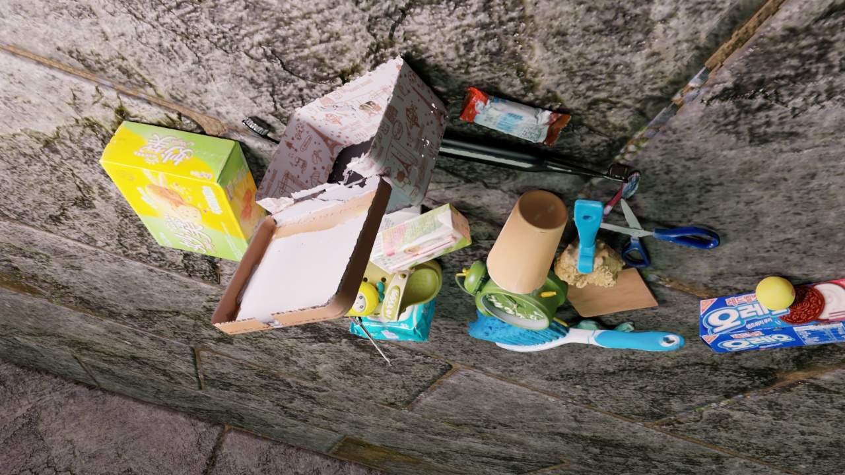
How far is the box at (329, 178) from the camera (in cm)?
56.9
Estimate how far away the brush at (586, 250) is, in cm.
65.3
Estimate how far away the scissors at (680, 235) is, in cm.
69.0
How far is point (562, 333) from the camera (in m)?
0.857
